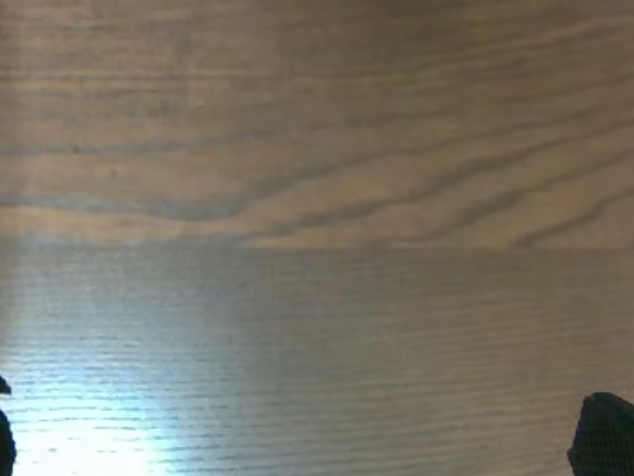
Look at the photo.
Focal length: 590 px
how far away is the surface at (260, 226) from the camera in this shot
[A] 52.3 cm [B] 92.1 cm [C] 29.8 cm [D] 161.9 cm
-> [C]
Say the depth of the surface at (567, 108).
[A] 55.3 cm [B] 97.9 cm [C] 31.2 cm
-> [C]
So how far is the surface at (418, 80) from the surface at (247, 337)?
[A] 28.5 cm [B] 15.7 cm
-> [B]
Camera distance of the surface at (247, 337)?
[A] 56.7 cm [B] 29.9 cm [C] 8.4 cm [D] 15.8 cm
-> [B]
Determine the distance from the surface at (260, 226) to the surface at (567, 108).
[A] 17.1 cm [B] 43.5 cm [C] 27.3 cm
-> [A]
